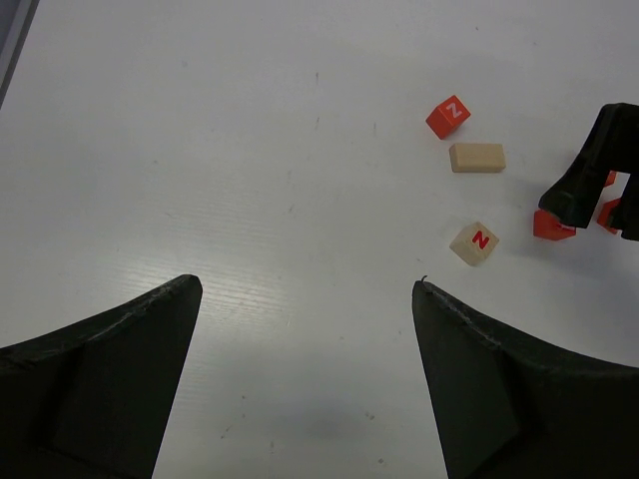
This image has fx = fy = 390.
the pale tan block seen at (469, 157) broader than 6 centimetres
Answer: no
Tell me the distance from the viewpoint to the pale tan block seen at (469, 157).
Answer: around 42.8 centimetres
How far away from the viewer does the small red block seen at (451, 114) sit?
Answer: around 41.8 centimetres
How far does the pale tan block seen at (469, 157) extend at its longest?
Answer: around 6.2 centimetres
